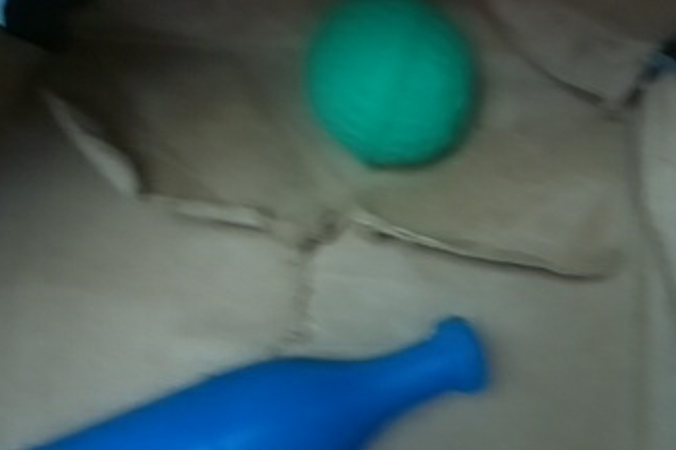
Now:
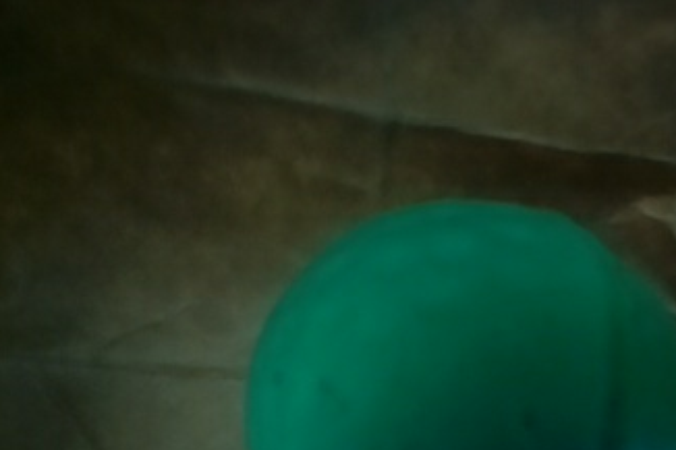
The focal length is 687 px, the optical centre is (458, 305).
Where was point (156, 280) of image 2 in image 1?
[281, 13]
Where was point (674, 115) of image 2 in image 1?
out of view
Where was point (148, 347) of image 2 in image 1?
[277, 42]
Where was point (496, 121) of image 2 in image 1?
out of view
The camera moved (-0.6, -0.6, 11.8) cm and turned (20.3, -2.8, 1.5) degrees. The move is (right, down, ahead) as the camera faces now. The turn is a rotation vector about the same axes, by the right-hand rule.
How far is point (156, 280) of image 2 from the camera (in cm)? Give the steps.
Same point in image 1: (281, 13)
Lens distortion: small
Without the rotation = (281, 13) rotated by (-20.3, 2.8, -1.5) degrees = (325, 278)
Parallax in x = 325 − 156 = 169 px
Pixels from centre = 325 − 458 = -133 px
Depth = (focal length × move right − pixels from centre × move ahead) ÷ parallax = (687 × (-0.6) − (-133) × 11.8) ÷ 169 = (-412.2 − (-1569.4)) ÷ 169 = 1157.2 ÷ 169 = 6.8 cm
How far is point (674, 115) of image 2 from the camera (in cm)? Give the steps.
Same point in image 1: out of view, so can't triangulate
Estimated depth ≈ 5.4 cm
